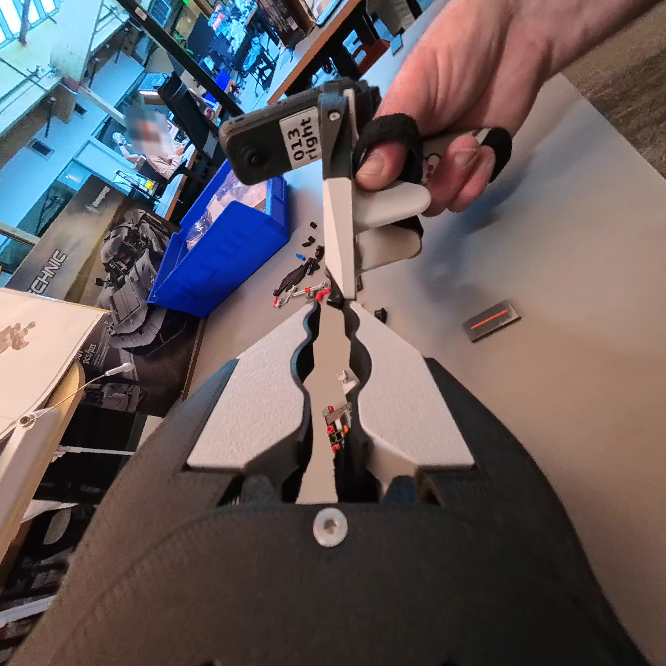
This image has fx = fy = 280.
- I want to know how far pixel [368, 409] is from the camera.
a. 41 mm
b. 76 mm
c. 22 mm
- b
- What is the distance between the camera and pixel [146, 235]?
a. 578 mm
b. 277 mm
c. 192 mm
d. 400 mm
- a
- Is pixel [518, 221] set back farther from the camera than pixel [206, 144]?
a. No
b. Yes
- a
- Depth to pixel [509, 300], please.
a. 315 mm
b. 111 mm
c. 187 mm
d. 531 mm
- c
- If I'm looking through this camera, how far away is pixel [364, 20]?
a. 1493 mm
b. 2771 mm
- a
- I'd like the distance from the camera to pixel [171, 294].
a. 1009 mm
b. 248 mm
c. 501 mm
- c
